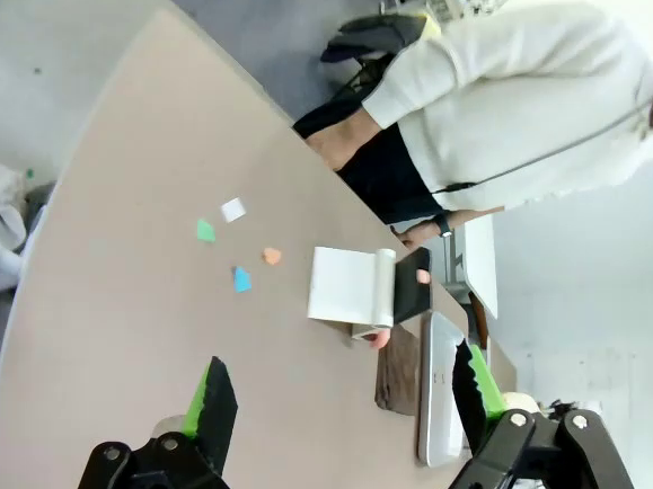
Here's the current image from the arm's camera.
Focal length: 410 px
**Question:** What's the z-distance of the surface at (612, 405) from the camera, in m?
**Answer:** 2.983 m

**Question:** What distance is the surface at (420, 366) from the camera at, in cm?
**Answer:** 84.3 cm

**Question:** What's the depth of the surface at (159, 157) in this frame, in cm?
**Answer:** 36.6 cm

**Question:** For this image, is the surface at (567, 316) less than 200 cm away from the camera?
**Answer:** no

